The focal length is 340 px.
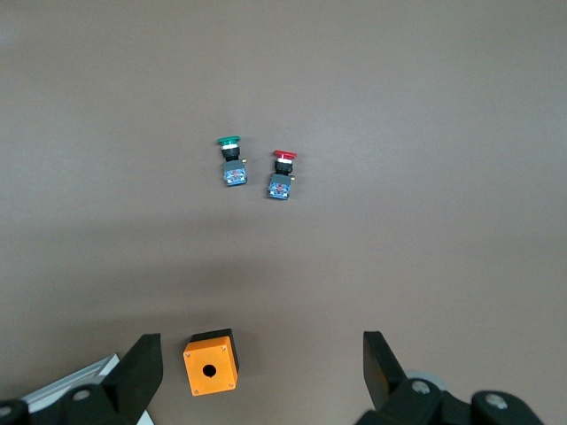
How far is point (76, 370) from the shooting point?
2.018ft

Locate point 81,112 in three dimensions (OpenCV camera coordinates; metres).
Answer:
(-0.340, -0.168, 0.564)

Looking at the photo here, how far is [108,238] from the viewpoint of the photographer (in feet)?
1.93

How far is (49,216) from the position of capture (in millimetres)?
583

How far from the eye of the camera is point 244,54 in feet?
1.83

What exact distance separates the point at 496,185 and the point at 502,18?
275mm

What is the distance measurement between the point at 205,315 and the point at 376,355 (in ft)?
1.74

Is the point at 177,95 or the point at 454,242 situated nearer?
the point at 177,95

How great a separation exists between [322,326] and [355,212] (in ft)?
0.70

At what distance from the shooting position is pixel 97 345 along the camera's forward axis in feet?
2.01

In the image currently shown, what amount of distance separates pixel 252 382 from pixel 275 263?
22.8 centimetres

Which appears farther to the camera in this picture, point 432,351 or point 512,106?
point 432,351

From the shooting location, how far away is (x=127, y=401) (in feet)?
0.39

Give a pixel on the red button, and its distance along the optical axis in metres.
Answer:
[282,173], 0.567 metres

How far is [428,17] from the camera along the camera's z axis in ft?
1.83

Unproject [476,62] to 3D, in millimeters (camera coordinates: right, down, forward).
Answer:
(318, -253, 567)

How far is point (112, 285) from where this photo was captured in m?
0.60
